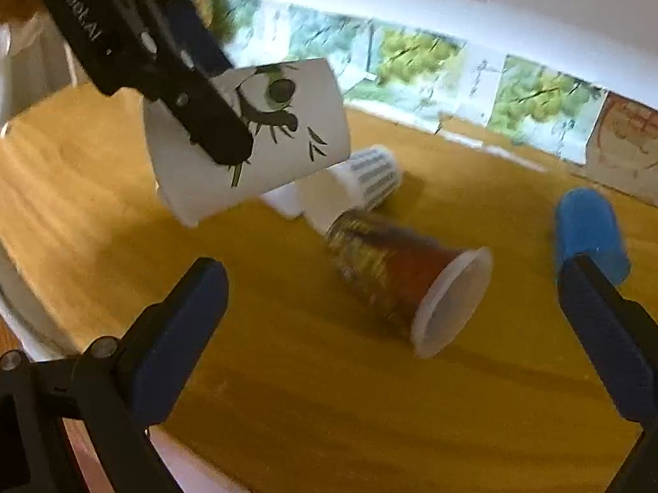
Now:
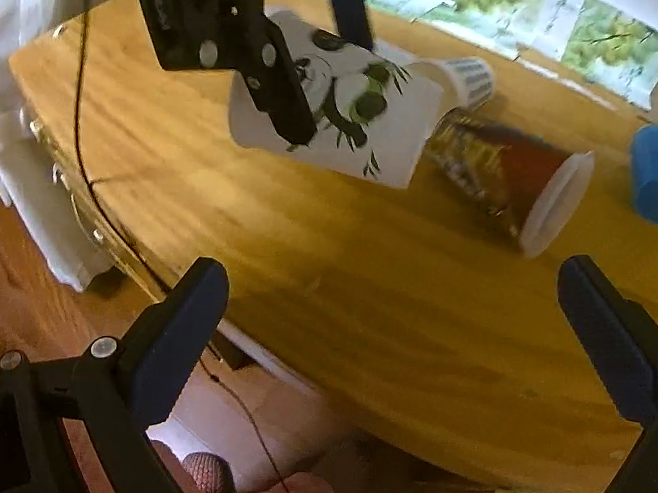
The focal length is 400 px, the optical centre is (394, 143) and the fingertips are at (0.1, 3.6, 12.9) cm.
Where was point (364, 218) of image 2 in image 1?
[269, 325]
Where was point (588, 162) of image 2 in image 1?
[485, 255]
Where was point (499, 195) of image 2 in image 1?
[386, 301]
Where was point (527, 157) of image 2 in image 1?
[411, 262]
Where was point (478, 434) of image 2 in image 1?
out of view
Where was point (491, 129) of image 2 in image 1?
[378, 234]
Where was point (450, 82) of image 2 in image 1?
[341, 184]
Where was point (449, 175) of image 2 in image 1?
[344, 279]
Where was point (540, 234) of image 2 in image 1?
[429, 337]
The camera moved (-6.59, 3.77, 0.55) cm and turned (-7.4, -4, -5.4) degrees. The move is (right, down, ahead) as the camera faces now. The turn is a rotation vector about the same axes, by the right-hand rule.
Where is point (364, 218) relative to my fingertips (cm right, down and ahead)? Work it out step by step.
In image 1: (269, 325)
Lens distortion: too large to triangulate
Depth by eye ~ 28.6 cm
Right of the camera = (x - centre x) * depth / focal length = (364 - 394) * 28.6 / 400 = -2.1 cm
Down from the camera = (y - centre y) * depth / focal length = (218 - 143) * 28.6 / 400 = 5.4 cm
From the fingertips = (right, down, depth) - fingertips = (-2.1, 5.4, 28.6) - (0.1, 3.6, 12.9) = (-2.2, 1.8, 15.7) cm
Is that point where the fingertips would close? no
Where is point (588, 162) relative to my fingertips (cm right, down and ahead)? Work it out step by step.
In image 1: (485, 255)
Lens distortion: too large to triangulate
Depth by eye ~ 25.6 cm
Right of the camera ~ 13.5 cm
Down from the camera ~ 1.3 cm
From the fingertips = (right, down, depth) - fingertips = (13.5, 1.3, 25.6) - (0.1, 3.6, 12.9) = (13.4, -2.3, 12.7) cm
Is that point where the fingertips would close? no
